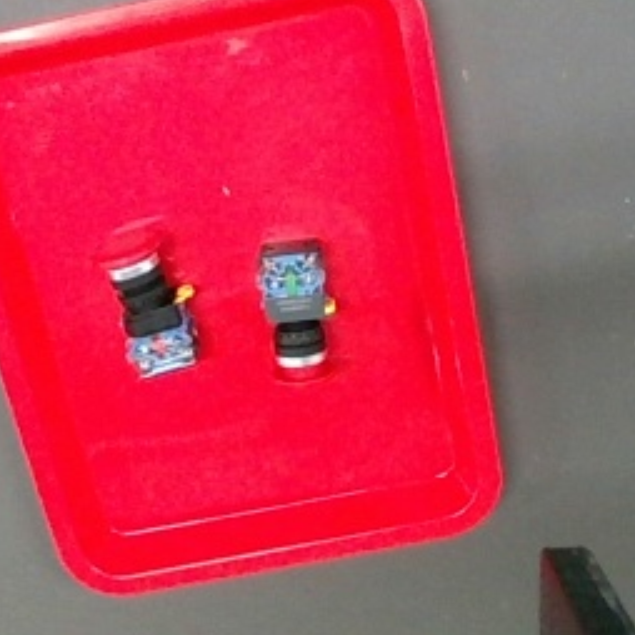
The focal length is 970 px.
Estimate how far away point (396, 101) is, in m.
0.52
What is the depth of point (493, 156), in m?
0.54
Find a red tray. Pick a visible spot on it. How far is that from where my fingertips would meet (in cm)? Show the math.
Where the fingertips would meet: pixel (261, 614), depth ~ 16.4 cm
Red tray: pixel (228, 118), depth ~ 52.3 cm
Ahead = object depth - fingertip depth = 52.3 - 16.4 = 35.9 cm
Right of the fingertips ~ -4.0 cm
Down from the fingertips ~ -13.2 cm
Distance = sqrt(ahead**2 + right**2 + down**2) = sqrt(35.9**2 + (-4.0)**2 + (-13.2)**2) = 38.5 cm
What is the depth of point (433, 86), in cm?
50.0
